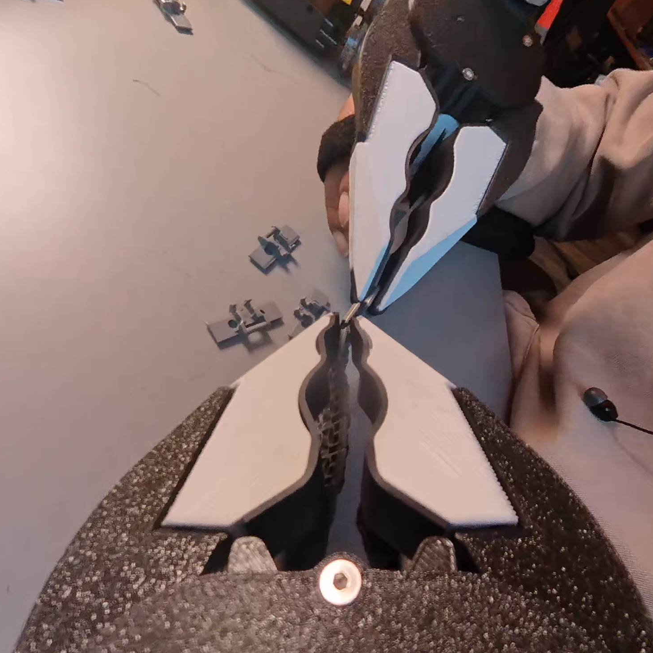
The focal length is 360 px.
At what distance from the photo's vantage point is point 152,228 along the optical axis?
18.3cm

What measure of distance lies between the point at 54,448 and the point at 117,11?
25.4cm

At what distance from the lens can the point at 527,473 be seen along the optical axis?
0.223 ft

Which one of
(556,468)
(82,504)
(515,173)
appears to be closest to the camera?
(82,504)

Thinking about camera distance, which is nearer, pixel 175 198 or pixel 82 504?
pixel 82 504

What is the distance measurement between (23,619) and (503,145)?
0.819ft

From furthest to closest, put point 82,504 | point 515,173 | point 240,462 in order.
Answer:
point 515,173
point 82,504
point 240,462

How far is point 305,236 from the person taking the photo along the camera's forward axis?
0.231m

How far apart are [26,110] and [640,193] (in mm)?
421

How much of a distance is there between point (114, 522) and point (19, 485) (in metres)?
0.082

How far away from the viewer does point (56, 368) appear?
0.138 m

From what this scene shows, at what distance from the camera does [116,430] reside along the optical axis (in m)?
0.137

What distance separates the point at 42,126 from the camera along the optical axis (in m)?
0.181

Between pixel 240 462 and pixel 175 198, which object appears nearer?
pixel 240 462

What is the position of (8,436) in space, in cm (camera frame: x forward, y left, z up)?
(12.3, 10.3, -3.7)

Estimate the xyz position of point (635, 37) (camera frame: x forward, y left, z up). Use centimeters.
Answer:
(298.8, -256.9, 236.1)

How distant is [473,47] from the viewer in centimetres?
16.6

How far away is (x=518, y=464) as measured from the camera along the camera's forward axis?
70mm

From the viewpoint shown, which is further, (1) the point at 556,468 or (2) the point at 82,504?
(1) the point at 556,468

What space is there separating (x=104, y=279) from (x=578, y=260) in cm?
178.5

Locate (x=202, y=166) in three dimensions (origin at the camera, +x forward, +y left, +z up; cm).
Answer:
(21.6, 6.8, 8.8)

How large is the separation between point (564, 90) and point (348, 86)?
0.602 feet

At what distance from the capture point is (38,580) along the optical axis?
10.9 centimetres
